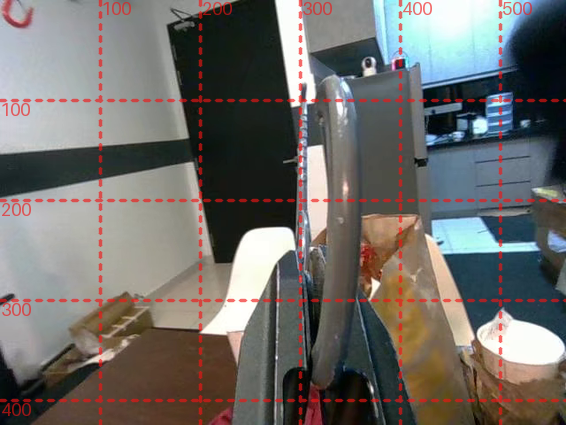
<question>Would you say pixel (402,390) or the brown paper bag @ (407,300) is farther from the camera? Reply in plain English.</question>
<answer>Looking at pixel (402,390) and the brown paper bag @ (407,300), the one further back is the brown paper bag @ (407,300).</answer>
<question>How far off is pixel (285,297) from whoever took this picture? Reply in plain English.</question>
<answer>Pixel (285,297) appears at a camera distance of 0.084 meters.</answer>
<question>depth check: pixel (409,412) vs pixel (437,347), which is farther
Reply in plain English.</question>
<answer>Between pixel (409,412) and pixel (437,347), the one lying at greater depth is pixel (437,347).</answer>
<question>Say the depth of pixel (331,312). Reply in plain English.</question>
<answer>The distance from the camera to pixel (331,312) is 0.065 meters.</answer>
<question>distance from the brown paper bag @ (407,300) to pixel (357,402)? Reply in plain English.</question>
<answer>The segment joining the brown paper bag @ (407,300) and pixel (357,402) has a length of 0.338 meters.</answer>
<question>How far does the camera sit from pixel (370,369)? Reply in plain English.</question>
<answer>From where the picture was taken, pixel (370,369) is about 0.068 meters away.</answer>
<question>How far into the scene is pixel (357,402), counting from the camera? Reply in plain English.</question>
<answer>Pixel (357,402) appears at a camera distance of 0.067 meters.</answer>
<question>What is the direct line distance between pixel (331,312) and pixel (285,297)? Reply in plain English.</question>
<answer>The estimated distance from pixel (285,297) to pixel (331,312) is 0.020 meters.</answer>
